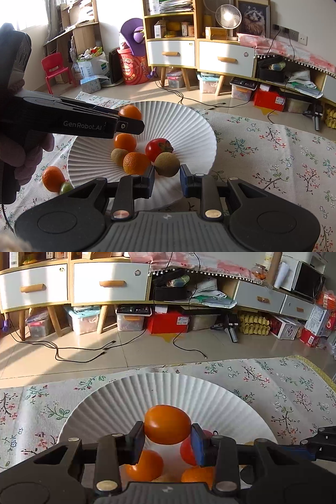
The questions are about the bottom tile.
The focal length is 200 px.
Query: Quick check: width of the orange fruit at (167, 424)? Use cm. Format: JSON
Result: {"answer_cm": 3.3}
Query: Can you tell me which is farther away, the orange fruit at (167, 424) or the plate at (173, 390)? Format: JSON
Result: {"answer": "plate"}
